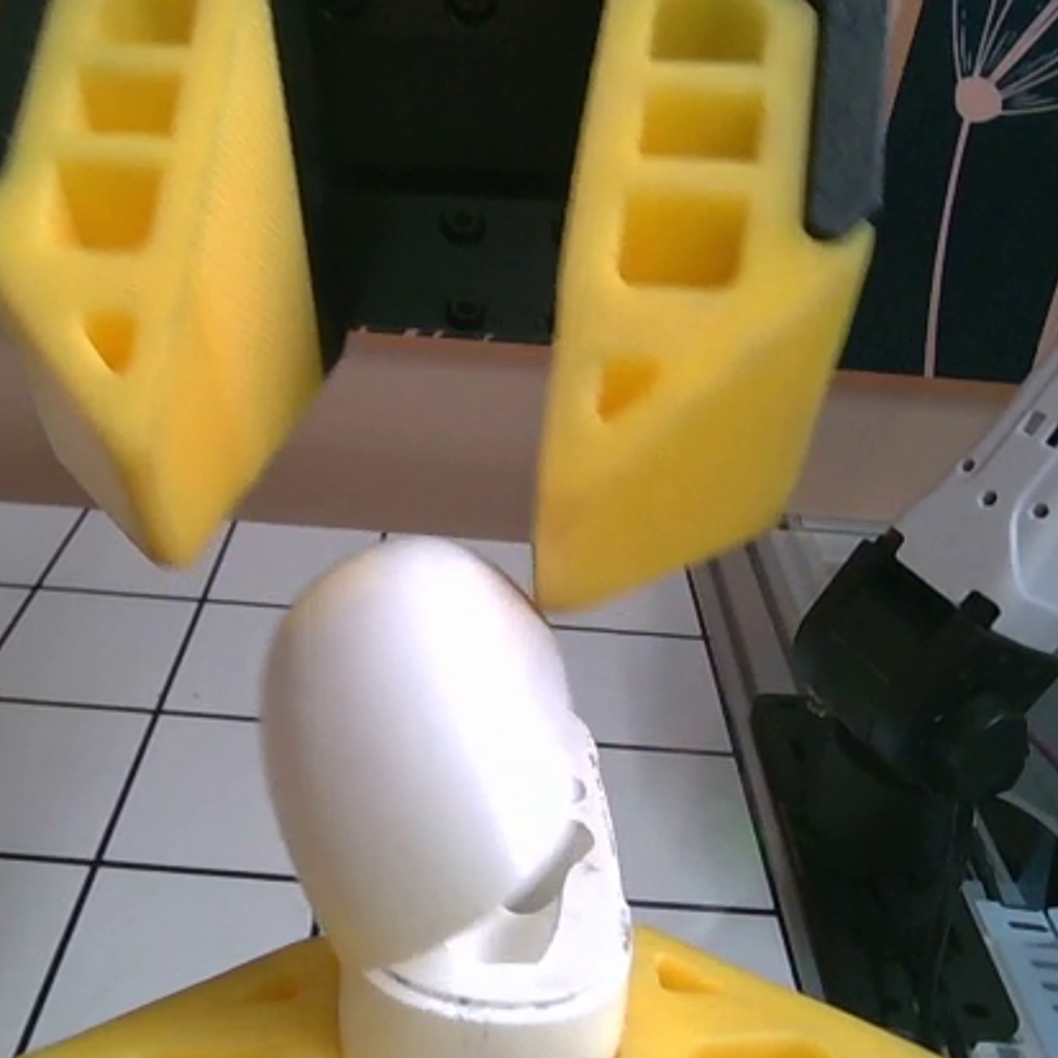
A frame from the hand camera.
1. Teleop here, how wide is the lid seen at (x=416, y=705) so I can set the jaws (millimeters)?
22 mm
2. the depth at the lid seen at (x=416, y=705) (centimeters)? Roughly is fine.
7 cm
